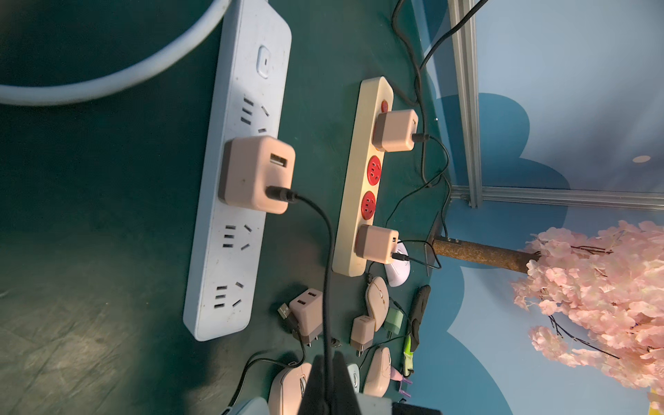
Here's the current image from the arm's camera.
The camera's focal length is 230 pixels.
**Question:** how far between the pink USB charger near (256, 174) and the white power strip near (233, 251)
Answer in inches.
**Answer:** about 2.7in

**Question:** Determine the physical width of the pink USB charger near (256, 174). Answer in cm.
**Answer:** about 4.9cm

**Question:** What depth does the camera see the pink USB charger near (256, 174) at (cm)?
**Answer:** about 13.0cm

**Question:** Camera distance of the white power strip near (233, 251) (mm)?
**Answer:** about 172mm

